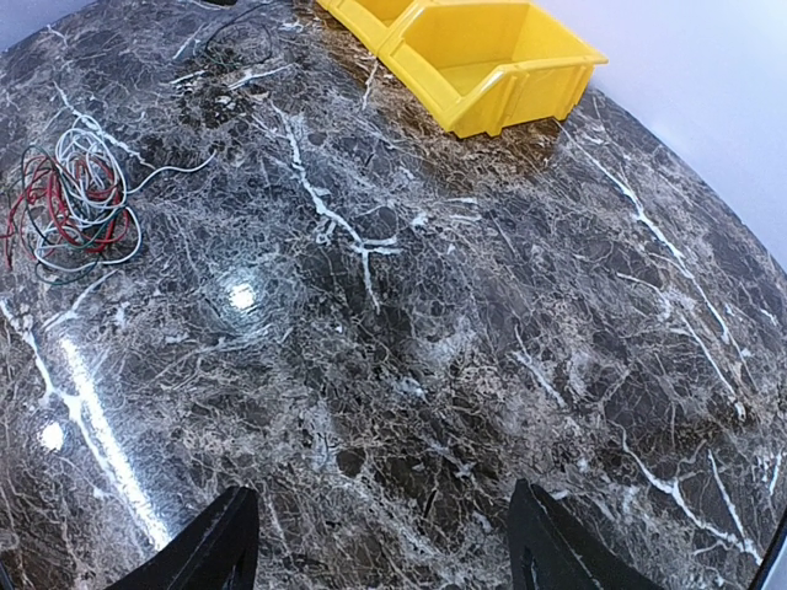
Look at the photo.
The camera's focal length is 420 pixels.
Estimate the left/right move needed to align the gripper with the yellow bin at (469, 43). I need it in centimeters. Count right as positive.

+8.6

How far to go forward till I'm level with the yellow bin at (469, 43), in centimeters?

38.3

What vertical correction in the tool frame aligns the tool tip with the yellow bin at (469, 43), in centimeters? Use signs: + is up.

+15.9

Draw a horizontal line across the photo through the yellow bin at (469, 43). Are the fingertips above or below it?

below

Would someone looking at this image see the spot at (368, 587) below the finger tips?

yes

